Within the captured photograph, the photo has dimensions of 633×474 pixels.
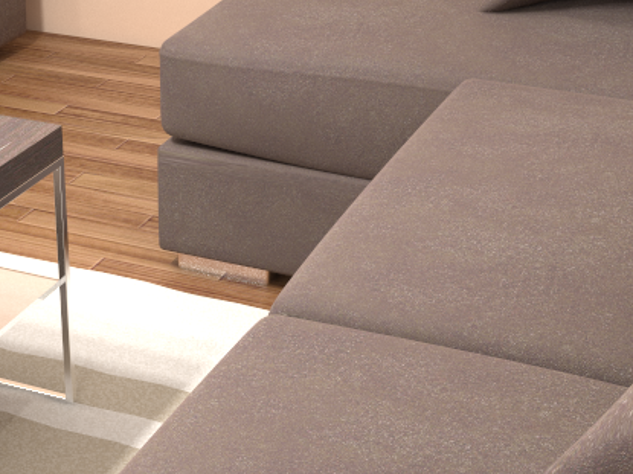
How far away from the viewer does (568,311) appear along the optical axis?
1743mm

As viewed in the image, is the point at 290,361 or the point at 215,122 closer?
the point at 290,361

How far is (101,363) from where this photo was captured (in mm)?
2647

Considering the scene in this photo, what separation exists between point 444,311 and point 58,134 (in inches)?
33.3

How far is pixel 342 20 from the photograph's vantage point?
2.84m

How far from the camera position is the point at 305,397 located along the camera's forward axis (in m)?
1.54

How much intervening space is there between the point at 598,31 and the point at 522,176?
784 millimetres

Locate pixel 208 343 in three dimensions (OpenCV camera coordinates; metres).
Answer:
(-0.22, 0.22, 2.74)

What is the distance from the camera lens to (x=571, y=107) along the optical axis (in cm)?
243

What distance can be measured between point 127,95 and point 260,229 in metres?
1.33

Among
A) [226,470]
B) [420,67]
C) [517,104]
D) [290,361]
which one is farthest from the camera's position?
[420,67]

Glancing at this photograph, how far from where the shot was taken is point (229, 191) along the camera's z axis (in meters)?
2.89

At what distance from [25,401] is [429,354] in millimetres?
1108

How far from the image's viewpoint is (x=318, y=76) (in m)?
2.72

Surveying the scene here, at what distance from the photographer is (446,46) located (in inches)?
107

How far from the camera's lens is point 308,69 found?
8.93 ft

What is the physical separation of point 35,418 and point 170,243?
2.18 ft

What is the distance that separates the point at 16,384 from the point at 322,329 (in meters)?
1.04

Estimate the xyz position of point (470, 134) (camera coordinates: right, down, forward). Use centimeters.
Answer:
(25, -17, 229)

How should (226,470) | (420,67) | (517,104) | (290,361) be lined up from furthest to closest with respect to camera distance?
1. (420,67)
2. (517,104)
3. (290,361)
4. (226,470)

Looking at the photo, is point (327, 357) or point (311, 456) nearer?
point (311, 456)

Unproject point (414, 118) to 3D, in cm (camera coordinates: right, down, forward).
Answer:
(19, -23, 267)

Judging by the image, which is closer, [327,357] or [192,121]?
[327,357]
